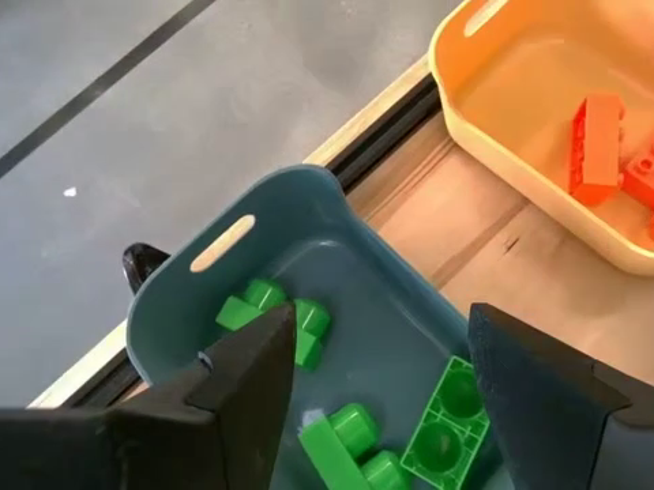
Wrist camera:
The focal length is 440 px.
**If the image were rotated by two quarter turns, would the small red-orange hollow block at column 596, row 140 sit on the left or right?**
left

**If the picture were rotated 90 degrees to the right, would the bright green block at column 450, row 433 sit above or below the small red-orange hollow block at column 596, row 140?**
above

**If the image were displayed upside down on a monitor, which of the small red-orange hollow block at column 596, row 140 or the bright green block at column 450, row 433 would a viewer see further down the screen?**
the small red-orange hollow block

